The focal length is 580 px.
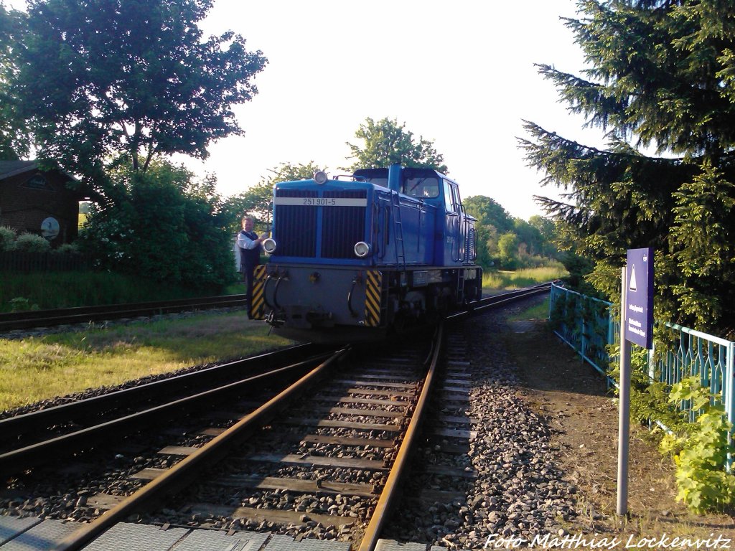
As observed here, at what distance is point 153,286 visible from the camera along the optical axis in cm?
2009

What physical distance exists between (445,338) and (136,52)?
17.8 meters

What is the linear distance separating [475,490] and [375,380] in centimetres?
382

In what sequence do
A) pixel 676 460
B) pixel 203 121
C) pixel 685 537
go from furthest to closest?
1. pixel 203 121
2. pixel 676 460
3. pixel 685 537

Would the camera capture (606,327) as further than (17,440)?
Yes

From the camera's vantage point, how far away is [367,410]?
6.53 m

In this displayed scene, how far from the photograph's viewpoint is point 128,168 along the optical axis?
2206 cm

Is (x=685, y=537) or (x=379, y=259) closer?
(x=685, y=537)

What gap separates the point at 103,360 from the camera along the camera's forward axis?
29.4ft

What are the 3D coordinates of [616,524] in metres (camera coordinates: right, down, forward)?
(1.67, 1.66, 3.88)

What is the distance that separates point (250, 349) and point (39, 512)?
255 inches

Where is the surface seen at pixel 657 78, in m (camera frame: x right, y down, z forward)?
(3.08, -2.10, 6.18)

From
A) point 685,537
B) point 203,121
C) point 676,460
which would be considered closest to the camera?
point 685,537

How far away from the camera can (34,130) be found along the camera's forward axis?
20.8m

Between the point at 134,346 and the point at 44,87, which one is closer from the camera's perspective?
the point at 134,346

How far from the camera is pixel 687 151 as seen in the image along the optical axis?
6.13 m

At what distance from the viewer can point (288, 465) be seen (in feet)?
16.0

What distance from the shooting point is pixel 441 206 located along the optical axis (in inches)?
496

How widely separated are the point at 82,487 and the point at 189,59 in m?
22.3

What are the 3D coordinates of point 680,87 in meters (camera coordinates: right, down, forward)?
(3.27, -1.96, 6.08)

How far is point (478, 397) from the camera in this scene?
289 inches

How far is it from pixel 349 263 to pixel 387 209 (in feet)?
3.84

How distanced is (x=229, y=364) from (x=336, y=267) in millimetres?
2319
